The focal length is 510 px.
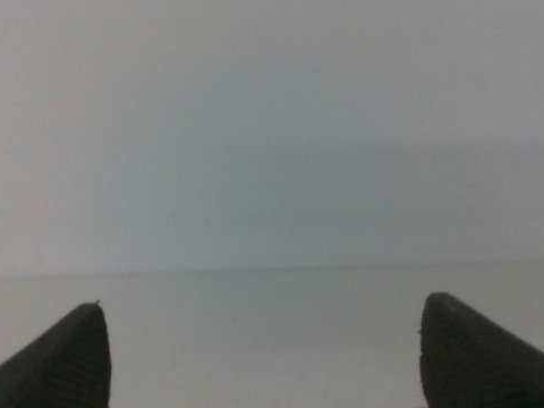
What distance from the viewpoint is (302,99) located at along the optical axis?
2.034 ft

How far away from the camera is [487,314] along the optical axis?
0.594 metres

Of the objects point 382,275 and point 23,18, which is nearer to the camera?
point 23,18

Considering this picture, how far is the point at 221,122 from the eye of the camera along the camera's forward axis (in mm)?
617

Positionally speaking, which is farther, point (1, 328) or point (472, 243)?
point (472, 243)

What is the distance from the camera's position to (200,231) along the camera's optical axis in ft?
2.155

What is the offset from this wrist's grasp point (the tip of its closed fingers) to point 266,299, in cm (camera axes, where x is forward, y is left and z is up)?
(49.8, 0.6, -8.6)

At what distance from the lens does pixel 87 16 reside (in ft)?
1.811

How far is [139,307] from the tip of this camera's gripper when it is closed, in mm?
498

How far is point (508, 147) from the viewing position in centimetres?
67.3

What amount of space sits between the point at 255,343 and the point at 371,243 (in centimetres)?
24.6

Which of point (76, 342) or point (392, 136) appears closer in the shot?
point (76, 342)

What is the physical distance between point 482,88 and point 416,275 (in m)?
0.254

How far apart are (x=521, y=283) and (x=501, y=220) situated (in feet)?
0.287

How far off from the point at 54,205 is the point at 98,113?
0.412ft

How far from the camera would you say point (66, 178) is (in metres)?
0.608

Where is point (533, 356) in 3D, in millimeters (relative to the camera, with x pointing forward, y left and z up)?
(88, -44, -26)

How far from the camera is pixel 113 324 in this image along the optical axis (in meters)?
0.544

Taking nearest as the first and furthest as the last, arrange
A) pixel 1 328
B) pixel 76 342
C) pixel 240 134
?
pixel 76 342 < pixel 1 328 < pixel 240 134

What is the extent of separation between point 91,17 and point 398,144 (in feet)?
1.285

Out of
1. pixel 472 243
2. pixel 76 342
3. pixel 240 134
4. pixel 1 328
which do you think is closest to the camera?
pixel 76 342

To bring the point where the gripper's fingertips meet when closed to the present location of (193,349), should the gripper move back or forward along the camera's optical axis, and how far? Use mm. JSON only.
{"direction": "forward", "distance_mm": 391}

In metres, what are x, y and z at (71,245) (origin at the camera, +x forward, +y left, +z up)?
(0.635, 0.251, -0.052)

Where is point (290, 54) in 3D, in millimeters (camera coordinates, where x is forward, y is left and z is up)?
(600, -22, 174)

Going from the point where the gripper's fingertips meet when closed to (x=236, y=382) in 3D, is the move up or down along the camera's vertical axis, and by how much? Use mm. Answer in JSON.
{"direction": "down", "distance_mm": 133}

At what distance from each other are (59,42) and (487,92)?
1.663ft

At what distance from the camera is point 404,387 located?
1.543ft
